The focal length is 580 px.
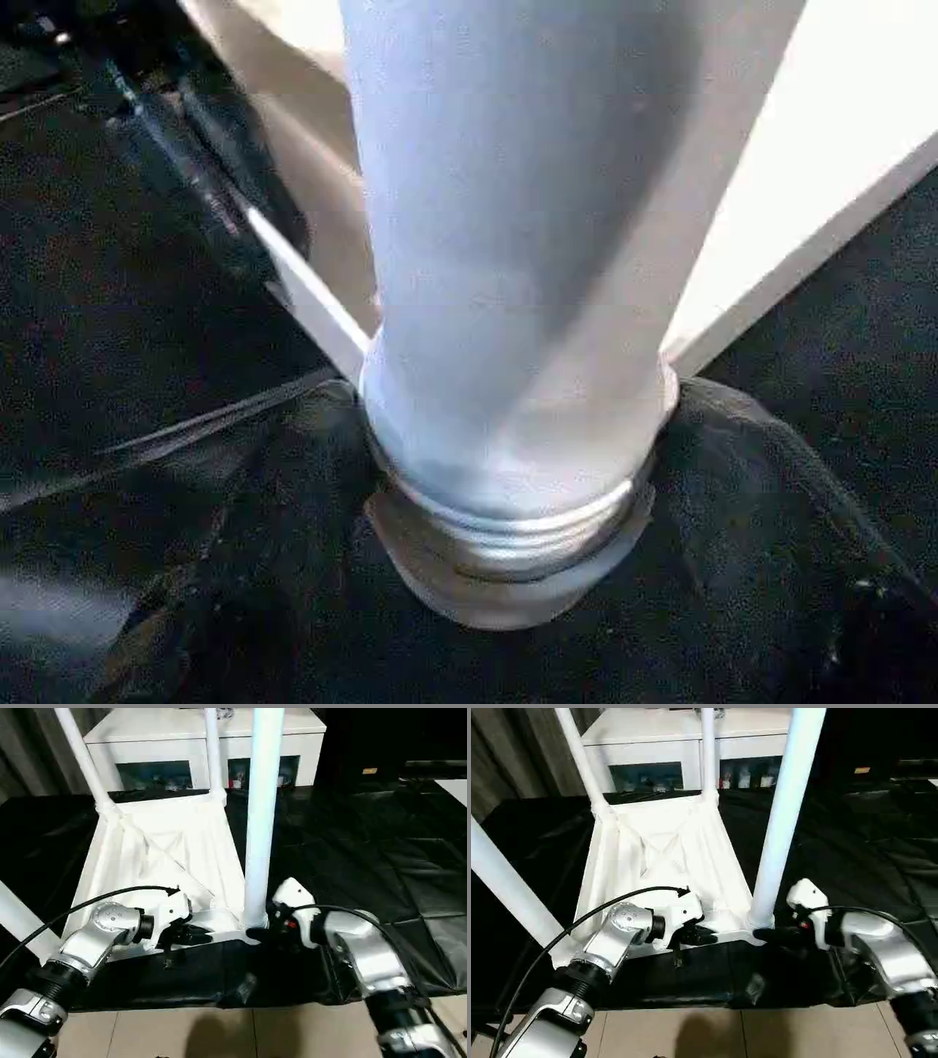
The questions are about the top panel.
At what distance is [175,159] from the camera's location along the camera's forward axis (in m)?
0.132

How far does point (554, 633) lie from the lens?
0.123 meters
